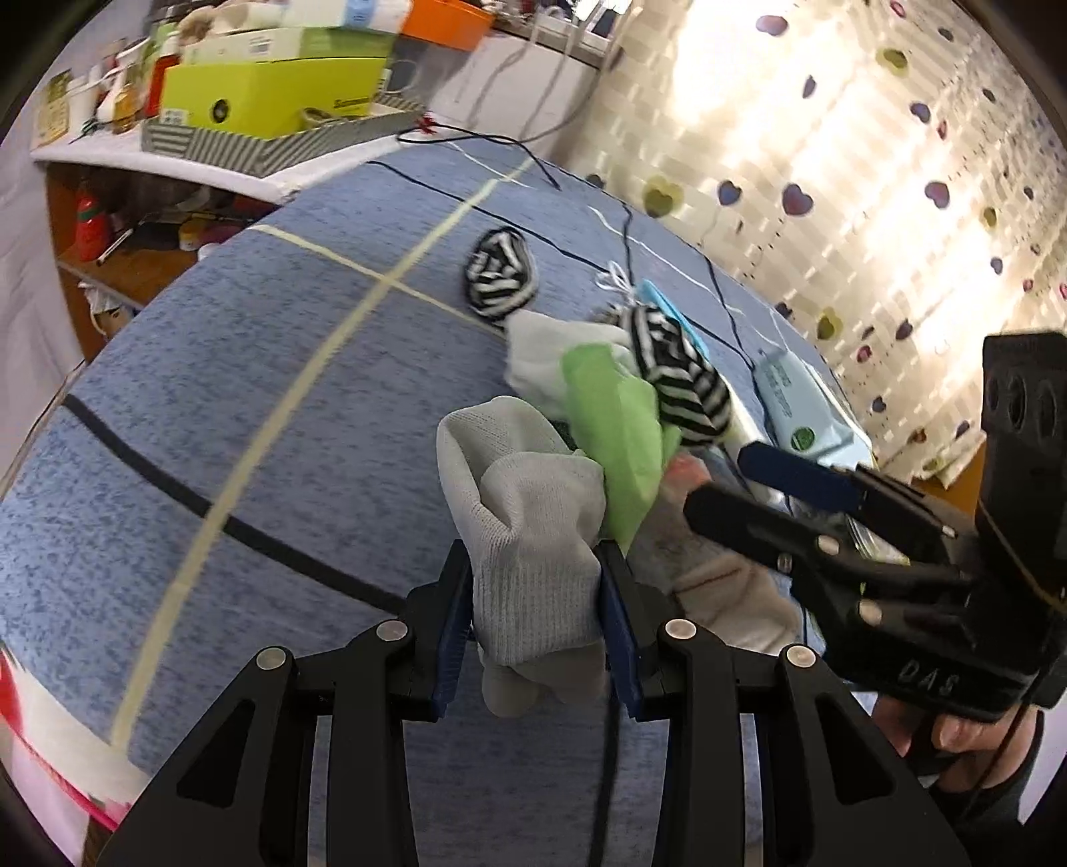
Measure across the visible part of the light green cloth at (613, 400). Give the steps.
True size ≈ 5.5 cm
Edge pixels: (592, 344), (652, 503)
Size in the image = sqrt((652 - 592)^2 + (503 - 344)^2) = 170 px
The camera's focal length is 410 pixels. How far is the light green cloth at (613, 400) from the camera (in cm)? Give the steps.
Distance = focal length * true size / size in the image = 410 * 5.5 / 170 = 13.3 cm
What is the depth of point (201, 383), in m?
0.13
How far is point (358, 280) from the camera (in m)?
0.20
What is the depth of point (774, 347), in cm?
50.1
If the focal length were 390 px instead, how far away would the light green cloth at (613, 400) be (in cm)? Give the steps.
Distance = focal length * true size / size in the image = 390 * 5.5 / 170 = 12.6 cm
